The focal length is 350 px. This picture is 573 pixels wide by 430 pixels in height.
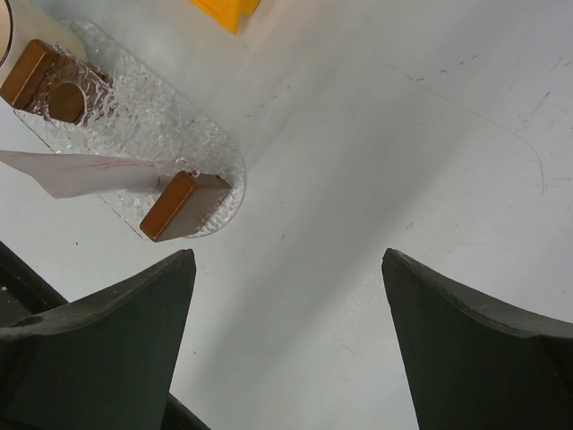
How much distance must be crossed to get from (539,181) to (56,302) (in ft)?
1.642

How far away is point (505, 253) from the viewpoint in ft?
0.967

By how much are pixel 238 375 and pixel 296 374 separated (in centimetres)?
6.0

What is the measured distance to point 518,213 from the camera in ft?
0.954

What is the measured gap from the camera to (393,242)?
0.313 metres

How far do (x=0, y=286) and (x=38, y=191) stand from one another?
0.409 feet

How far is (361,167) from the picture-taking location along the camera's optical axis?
315mm

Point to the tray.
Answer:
[192,134]

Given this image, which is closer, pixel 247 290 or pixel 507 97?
pixel 507 97

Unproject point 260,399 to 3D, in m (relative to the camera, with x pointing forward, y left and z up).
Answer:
(0.348, 0.029, -0.182)

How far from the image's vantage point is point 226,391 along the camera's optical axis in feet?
1.163

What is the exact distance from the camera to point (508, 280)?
295 mm

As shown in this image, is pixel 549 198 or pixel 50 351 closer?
pixel 50 351

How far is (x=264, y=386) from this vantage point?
1.135 feet

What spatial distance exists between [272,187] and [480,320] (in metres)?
0.268

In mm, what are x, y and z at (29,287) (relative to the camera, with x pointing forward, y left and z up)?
(402, 303, -81)

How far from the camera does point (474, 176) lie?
0.296 meters

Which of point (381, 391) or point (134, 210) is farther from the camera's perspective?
point (134, 210)
